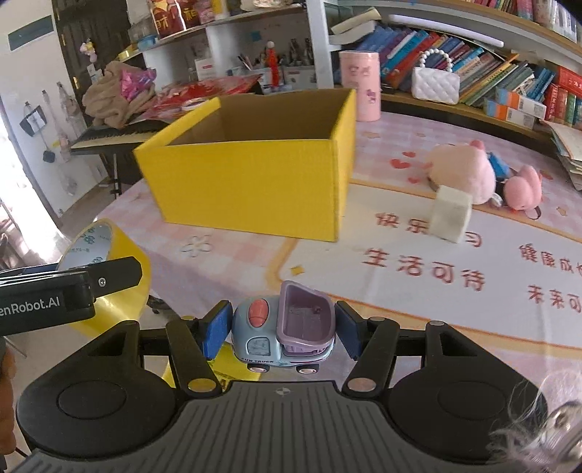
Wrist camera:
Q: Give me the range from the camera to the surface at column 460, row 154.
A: 0.273 m
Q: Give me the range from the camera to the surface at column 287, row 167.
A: 0.250 m
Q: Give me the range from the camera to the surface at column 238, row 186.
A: 0.283 m
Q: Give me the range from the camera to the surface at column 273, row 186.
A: 0.271 m
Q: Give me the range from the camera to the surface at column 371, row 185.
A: 0.363 m
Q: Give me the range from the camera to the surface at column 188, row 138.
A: 0.360 m
